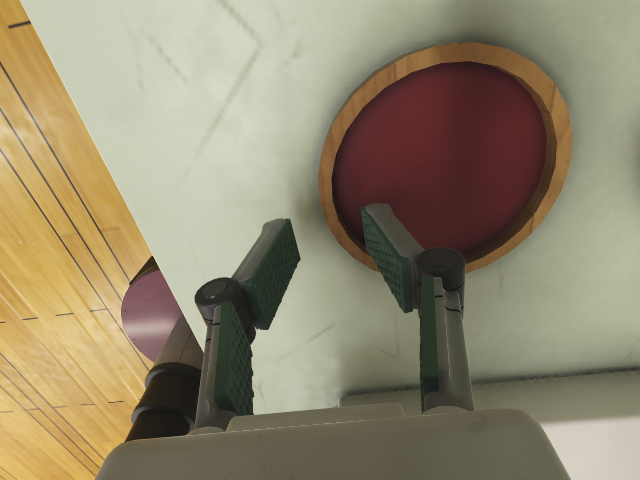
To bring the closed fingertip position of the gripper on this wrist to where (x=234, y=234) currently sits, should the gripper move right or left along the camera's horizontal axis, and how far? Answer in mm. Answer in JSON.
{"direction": "left", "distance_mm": 58}

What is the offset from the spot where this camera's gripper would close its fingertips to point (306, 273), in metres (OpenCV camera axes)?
(-0.013, 0.021, 0.065)

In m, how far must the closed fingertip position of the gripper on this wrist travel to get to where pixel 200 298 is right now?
0.064

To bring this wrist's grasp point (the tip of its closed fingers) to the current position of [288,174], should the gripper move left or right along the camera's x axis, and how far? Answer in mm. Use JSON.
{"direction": "left", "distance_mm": 22}

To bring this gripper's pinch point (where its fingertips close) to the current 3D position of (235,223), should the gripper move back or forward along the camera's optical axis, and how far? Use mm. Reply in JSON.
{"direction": "forward", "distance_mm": 46}

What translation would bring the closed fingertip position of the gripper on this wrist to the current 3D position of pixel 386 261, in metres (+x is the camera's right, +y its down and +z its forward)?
(0.022, 0.007, -0.025)

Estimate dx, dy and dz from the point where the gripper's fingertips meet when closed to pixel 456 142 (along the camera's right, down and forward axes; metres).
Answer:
(0.066, -0.052, 0.015)

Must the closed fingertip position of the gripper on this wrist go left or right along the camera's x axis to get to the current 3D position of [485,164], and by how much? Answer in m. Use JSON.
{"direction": "right", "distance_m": 0.084}

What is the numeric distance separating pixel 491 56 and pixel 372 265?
4.70 inches

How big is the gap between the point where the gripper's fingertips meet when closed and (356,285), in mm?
78

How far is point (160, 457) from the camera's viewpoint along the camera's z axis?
5.8cm

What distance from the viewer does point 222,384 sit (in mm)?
86

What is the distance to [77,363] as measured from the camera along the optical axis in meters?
1.481

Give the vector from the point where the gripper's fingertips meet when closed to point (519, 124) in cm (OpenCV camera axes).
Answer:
(9.5, -6.0, 1.0)

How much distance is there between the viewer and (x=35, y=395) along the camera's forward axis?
5.284 feet

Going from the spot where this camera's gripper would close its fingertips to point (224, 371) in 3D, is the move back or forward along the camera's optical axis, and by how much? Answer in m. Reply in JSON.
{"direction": "back", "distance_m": 0.069}

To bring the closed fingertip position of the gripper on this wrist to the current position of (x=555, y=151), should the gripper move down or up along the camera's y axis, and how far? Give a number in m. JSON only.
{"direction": "up", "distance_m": 0.046}

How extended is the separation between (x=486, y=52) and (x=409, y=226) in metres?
0.093

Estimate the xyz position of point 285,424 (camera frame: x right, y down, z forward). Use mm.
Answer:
(-7, 35, 64)

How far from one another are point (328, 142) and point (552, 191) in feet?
0.396
